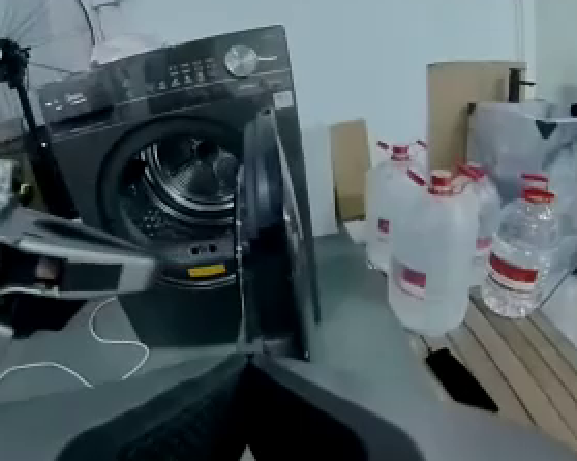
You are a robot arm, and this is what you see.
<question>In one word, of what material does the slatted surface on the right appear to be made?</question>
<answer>Wood</answer>
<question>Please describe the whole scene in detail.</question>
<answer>A dark front-loading washing machine stands against a pale wall with its door open, showing the metal drum inside. To its right are several large clear plastic bottles with red caps, near a slatted wooden surface on which a flat black object lies. Parts of a gripper appear at the left and bottom edges, and a white cable lies on the floor to the left.</answer>
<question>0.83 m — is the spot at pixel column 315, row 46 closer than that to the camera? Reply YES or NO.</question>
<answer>NO</answer>
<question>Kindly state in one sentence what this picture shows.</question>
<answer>The picture shows an open, dark front-loading washing machine beside several large plastic bottles with red caps, seen from a camera mounted near a gripper.</answer>
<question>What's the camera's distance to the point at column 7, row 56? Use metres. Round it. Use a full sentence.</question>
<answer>From the viewpoint of this photo, the point at column 7, row 56 is 0.8 m away.</answer>
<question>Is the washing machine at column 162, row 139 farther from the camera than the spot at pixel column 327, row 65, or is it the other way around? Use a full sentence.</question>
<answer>When the washing machine at column 162, row 139 and the spot at pixel column 327, row 65 are compared by camera distance, the farther is the spot at pixel column 327, row 65.</answer>
